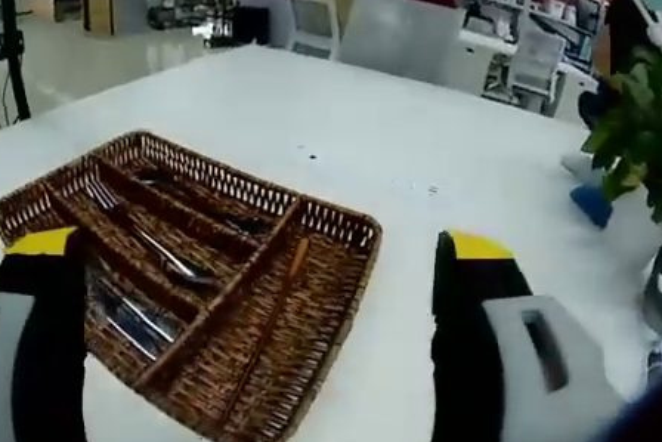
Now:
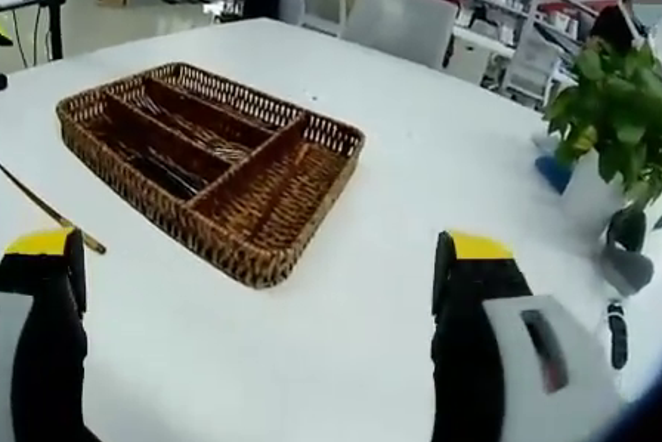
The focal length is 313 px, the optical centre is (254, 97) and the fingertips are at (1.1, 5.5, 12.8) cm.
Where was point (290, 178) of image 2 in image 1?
[284, 297]
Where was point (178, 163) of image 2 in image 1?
[137, 286]
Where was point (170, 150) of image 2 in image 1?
[125, 271]
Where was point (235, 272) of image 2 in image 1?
out of view
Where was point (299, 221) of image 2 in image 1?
[296, 362]
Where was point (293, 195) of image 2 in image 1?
[289, 324]
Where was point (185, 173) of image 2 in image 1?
[147, 301]
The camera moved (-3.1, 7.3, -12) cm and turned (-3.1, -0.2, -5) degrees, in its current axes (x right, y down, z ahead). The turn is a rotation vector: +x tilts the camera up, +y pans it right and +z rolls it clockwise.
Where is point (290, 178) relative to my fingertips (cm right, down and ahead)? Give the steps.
In image 1: (284, 297)
Lens distortion: too large to triangulate
Depth ≈ 37.3 cm
Right of the camera ≈ 4.4 cm
Down from the camera ≈ 9.9 cm
Offset = (right, down, depth) - fingertips = (4.4, 9.9, 37.3) - (1.1, 5.5, 12.8) = (3.3, 4.4, 24.5) cm
Between the fingers? no
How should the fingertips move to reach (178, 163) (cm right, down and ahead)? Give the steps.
In image 1: (137, 286)
Lens distortion: too large to triangulate
Depth ≈ 36.4 cm
Right of the camera ≈ -9.2 cm
Down from the camera ≈ 8.0 cm
Offset = (right, down, depth) - fingertips = (-9.2, 8.0, 36.4) - (1.1, 5.5, 12.8) = (-10.3, 2.5, 23.6) cm
Between the fingers? no
